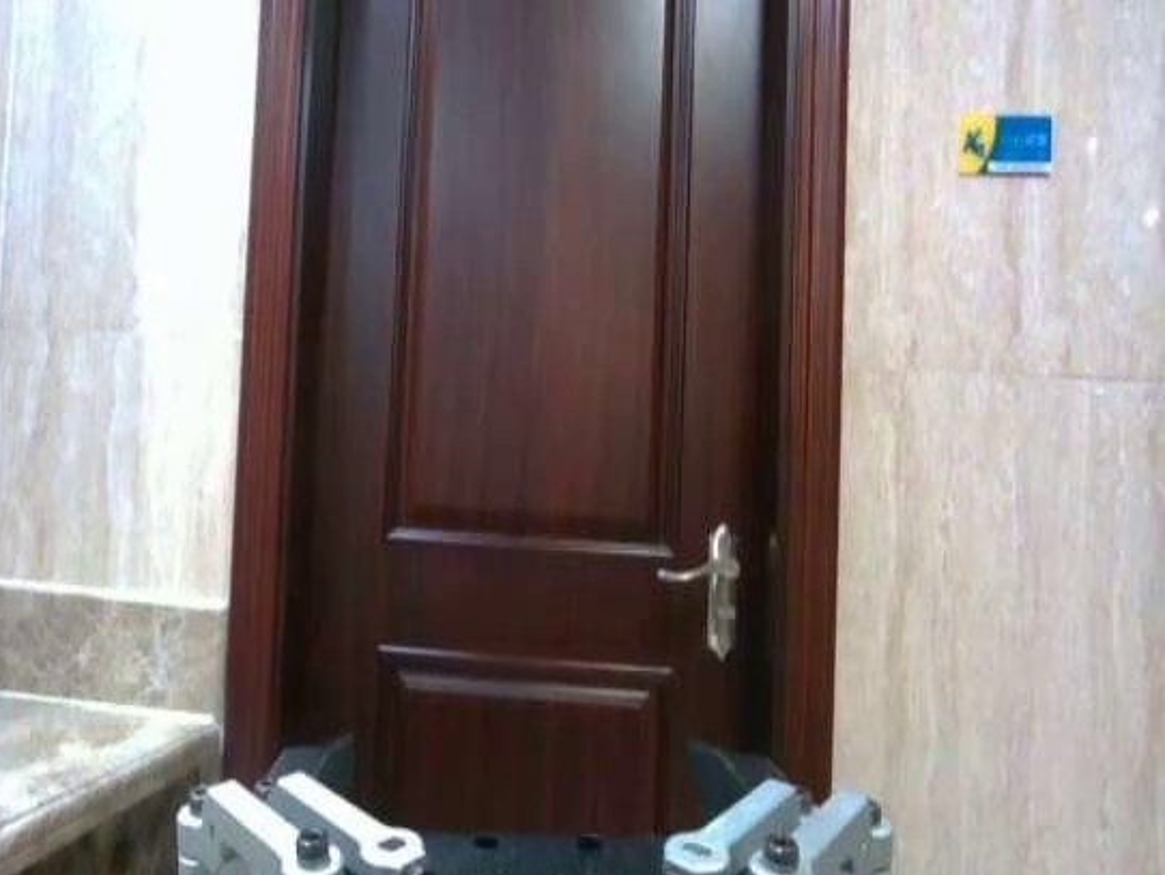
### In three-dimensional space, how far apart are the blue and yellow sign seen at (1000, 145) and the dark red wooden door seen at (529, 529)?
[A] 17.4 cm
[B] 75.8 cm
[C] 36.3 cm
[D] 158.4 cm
[B] 75.8 cm

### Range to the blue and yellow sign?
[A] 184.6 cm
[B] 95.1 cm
[B] 95.1 cm

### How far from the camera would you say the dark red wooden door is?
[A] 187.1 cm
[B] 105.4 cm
[B] 105.4 cm

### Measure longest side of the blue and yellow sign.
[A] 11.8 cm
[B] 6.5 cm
[A] 11.8 cm

